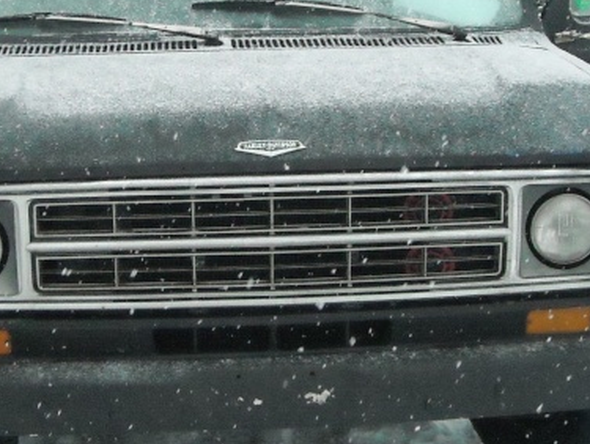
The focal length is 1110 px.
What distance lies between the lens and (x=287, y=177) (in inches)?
114

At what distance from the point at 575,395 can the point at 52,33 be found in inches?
76.1

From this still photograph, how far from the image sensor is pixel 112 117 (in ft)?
9.67

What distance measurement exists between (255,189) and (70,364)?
0.69 m

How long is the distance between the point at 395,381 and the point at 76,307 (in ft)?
2.90

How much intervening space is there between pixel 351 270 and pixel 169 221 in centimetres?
51

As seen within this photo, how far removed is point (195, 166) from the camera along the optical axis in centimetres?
287

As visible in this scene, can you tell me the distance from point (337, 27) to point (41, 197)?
1202mm

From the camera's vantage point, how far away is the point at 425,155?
9.66 feet

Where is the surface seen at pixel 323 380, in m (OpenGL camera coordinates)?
(0.07, -0.42, -3.01)

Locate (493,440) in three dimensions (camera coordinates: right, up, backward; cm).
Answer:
(70, -77, -402)

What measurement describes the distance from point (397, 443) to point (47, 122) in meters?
1.90

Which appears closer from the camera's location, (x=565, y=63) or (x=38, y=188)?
(x=38, y=188)

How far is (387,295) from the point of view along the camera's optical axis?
3.05m

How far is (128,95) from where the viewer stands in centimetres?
304

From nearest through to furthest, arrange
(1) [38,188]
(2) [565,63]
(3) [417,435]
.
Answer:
(1) [38,188] < (2) [565,63] < (3) [417,435]

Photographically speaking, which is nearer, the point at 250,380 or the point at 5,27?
the point at 250,380

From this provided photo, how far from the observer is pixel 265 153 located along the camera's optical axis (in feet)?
9.46

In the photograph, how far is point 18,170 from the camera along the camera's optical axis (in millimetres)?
2863

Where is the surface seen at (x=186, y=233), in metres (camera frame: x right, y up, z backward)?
(-0.29, -0.03, -2.92)

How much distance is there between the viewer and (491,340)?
3.12 meters

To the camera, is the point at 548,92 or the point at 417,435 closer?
the point at 548,92

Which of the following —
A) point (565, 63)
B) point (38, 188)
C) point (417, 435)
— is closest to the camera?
point (38, 188)
